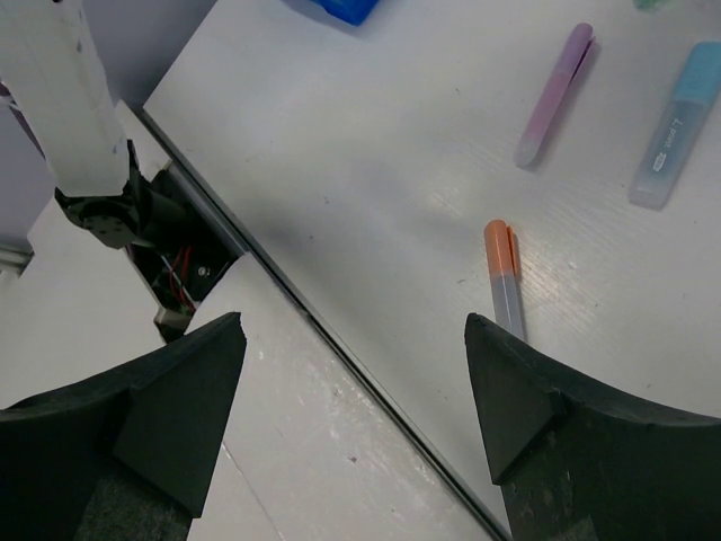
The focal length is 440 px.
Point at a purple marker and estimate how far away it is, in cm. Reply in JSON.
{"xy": [554, 96], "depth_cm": 34.1}
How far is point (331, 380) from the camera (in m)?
0.38
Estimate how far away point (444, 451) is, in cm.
33.0
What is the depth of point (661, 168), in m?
0.30
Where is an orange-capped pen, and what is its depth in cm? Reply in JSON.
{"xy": [504, 282], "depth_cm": 32.3}
